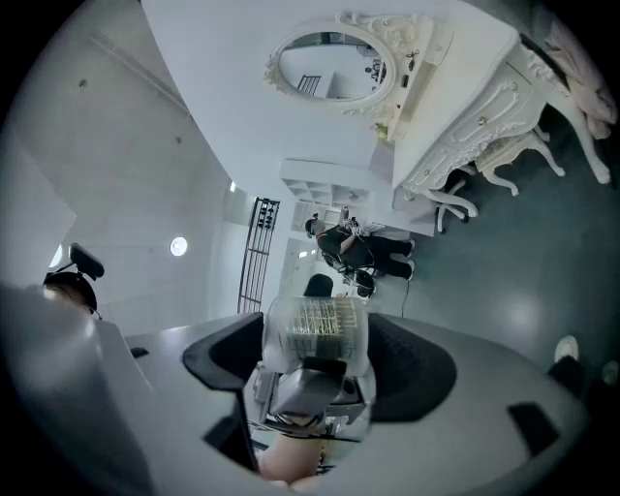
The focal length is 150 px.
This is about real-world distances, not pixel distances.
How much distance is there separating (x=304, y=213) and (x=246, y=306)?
349.6cm

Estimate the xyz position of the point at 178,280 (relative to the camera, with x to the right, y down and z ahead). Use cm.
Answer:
(-366.1, 95.6, 311.5)

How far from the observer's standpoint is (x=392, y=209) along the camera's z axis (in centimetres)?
138.5

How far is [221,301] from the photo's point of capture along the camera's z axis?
4.53 m

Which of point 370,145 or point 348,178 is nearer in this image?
point 370,145

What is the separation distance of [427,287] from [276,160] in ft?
7.51

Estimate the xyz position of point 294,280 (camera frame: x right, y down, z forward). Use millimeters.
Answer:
(-630, 1233, 5050)

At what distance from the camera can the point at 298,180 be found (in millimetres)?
1642

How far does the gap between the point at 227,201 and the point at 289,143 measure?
4094 mm

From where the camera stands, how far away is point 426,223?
134.3 cm

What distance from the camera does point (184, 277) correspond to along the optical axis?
329.5 centimetres

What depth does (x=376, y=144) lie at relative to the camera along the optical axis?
981mm

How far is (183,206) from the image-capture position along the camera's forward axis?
117.39 inches

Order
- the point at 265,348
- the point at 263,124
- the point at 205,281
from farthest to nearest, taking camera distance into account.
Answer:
the point at 205,281 → the point at 263,124 → the point at 265,348

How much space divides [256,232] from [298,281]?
218.8 cm

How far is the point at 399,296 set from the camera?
1.82 m

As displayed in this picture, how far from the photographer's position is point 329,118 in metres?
0.85

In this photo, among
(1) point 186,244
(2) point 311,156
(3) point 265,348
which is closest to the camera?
(3) point 265,348

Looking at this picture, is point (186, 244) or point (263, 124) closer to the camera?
point (263, 124)

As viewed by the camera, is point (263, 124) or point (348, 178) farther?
point (348, 178)

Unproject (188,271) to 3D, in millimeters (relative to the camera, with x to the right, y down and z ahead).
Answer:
(-3558, 752, 3416)

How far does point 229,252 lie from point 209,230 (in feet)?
3.14

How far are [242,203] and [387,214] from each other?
14.665 feet
